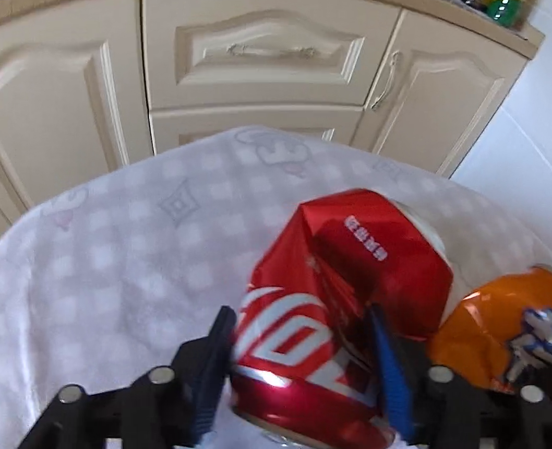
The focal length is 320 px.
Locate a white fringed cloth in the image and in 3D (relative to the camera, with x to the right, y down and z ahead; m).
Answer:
(98, 279), at (-0.086, 0.026, 0.136)

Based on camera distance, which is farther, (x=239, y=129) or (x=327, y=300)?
(x=239, y=129)

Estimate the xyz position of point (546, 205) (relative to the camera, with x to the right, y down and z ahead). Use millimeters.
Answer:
(640, -51, 562)

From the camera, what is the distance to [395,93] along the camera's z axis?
0.561 metres

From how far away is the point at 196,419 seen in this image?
65 mm

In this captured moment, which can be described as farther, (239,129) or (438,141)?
(438,141)

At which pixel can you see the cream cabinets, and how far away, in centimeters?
[265, 50], 44.0 centimeters

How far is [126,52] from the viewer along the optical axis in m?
0.380

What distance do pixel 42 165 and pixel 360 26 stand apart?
612mm

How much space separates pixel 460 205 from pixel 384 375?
16.9 centimetres

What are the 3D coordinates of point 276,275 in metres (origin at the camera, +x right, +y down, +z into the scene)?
(0.000, 0.016, 0.102)

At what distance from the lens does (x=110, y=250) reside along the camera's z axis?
14.6cm

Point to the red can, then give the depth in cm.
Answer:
(338,300), 9.9 cm

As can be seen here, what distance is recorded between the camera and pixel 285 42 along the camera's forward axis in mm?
435

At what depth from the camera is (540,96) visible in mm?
508

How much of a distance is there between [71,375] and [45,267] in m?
0.058

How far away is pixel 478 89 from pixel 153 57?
2.178 ft

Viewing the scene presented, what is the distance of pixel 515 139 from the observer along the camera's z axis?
0.611 metres

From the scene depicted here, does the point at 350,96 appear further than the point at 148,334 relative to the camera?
Yes

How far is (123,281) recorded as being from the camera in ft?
0.454
